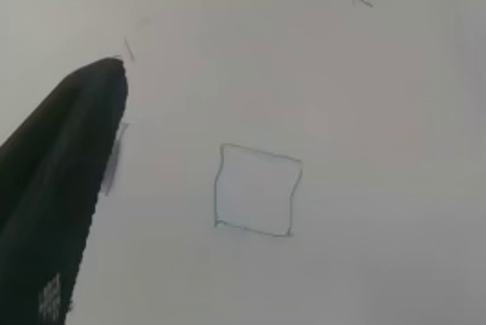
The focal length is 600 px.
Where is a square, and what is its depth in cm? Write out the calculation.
Pixel: (259, 175)
Edges: (249, 230), (262, 150)
Size in the image = √((262 - 249)² + (230 - 150)²) = 81 px
Physical size ≈ 4.8 cm
Distance = focal length × physical size / size in the image = 600 × 4.8 / 81 = 35.6 cm
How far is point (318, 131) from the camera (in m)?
0.366
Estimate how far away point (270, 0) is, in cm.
37.1
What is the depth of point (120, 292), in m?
0.350
